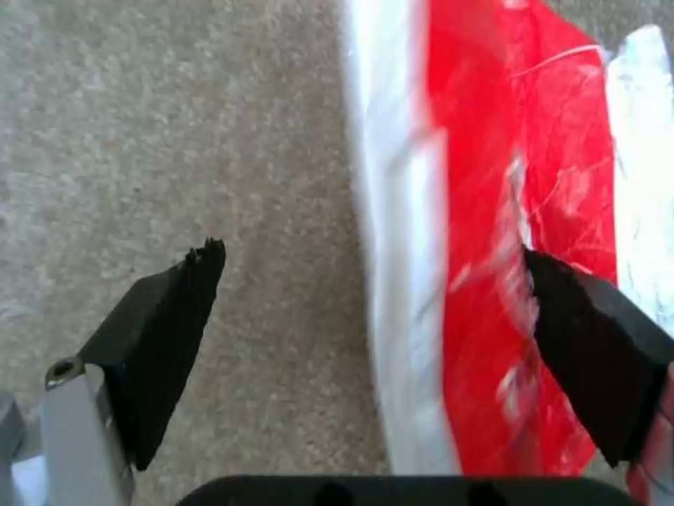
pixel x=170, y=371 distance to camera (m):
0.084
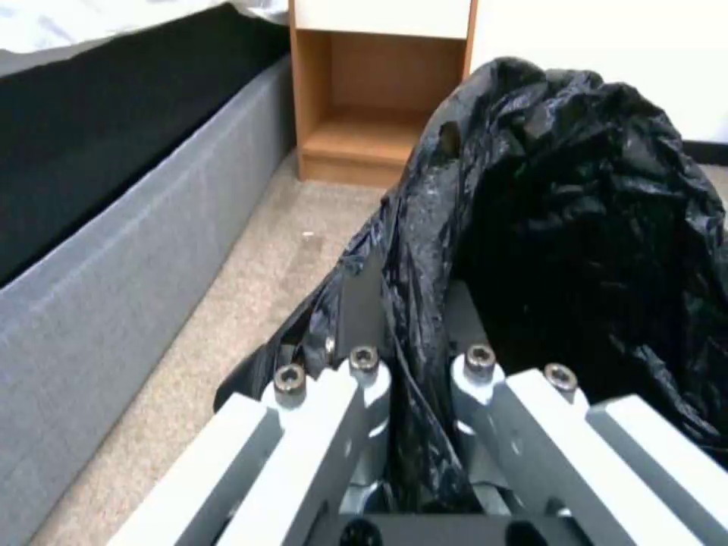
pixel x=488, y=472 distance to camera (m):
0.093
